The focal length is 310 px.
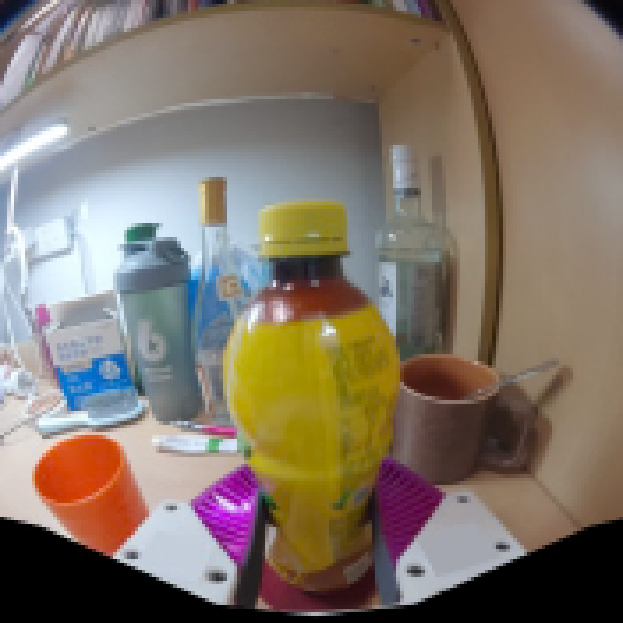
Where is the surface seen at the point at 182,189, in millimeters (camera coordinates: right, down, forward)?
(-254, -245, 541)

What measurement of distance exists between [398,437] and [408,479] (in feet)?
0.469

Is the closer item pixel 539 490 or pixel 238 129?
pixel 539 490

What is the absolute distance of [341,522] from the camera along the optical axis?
0.097 m

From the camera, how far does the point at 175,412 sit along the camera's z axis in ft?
1.111

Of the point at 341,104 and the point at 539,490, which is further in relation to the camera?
the point at 341,104

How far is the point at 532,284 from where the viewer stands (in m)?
0.221

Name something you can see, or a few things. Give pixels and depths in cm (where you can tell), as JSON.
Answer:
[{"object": "clear glass bottle", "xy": [415, 253]}, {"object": "blue-and-white carton", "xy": [83, 352], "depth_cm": 34.9}, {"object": "orange cup", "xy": [86, 486], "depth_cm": 16.0}, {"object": "grey lidded tumbler", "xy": [157, 327], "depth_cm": 31.3}, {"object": "brownish mug", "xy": [451, 412], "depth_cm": 19.9}, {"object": "shelf", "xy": [238, 47]}]

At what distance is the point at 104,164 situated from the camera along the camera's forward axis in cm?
49.4

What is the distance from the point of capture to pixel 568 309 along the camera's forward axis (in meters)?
0.179

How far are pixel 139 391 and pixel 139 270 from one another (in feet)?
0.673

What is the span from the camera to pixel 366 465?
0.087 m

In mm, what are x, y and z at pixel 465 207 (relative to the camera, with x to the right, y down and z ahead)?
(157, -110, 277)

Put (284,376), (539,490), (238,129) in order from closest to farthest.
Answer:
1. (284,376)
2. (539,490)
3. (238,129)

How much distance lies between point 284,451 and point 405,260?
25.7 centimetres

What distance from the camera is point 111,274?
55.5 centimetres

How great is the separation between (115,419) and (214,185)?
307 millimetres

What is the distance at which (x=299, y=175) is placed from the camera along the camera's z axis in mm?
565
